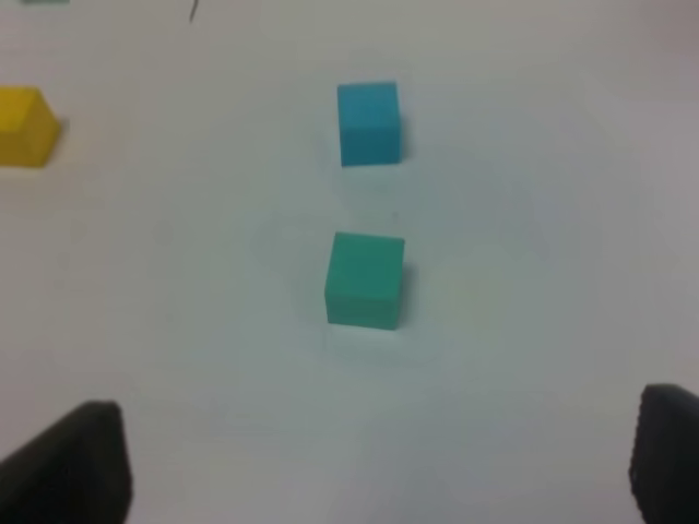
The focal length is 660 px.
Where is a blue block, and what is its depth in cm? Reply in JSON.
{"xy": [367, 106], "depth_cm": 42.3}
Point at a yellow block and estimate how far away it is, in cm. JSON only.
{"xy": [30, 130], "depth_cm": 43.7}
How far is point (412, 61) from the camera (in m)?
0.51
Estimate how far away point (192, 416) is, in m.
0.35
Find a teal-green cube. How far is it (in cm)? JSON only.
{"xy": [365, 272], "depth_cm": 35.4}
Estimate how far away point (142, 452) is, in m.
0.34
